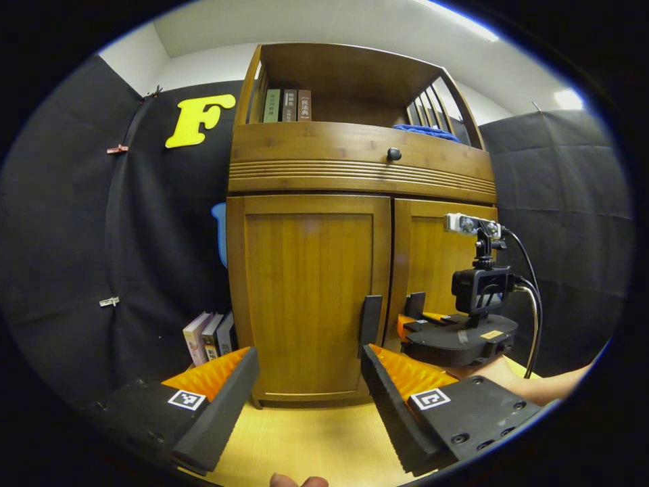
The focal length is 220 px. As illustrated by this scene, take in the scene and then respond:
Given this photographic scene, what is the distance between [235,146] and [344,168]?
0.197m

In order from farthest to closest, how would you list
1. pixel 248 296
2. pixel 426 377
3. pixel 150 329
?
pixel 150 329 → pixel 248 296 → pixel 426 377

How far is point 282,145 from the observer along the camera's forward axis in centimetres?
33.5

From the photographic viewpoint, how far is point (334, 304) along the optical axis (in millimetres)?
368

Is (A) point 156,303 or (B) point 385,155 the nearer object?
(B) point 385,155

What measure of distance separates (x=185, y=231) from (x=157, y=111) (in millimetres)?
728

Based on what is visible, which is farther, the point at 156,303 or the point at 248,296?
the point at 156,303

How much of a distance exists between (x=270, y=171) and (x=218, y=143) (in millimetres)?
590

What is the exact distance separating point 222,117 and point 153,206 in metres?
0.517

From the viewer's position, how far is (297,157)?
33.9 cm

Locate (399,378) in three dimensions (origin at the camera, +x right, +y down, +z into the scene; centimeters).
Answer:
(4.4, 8.5, 9.4)

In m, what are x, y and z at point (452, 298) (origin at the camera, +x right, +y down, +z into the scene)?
(0.275, 0.130, 0.390)

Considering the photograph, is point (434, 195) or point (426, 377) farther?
point (434, 195)

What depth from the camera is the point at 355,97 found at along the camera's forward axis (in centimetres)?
68.6

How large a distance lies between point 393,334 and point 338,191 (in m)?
0.324

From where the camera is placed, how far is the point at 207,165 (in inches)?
27.67

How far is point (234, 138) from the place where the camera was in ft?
1.060

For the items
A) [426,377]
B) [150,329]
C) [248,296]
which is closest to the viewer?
[426,377]

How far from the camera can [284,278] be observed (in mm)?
354

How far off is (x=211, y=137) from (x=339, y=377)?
100.7 centimetres

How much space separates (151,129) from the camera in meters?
0.601

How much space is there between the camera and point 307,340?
37.0 cm

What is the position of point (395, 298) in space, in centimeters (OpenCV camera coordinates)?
(13.3, 11.4, 37.3)
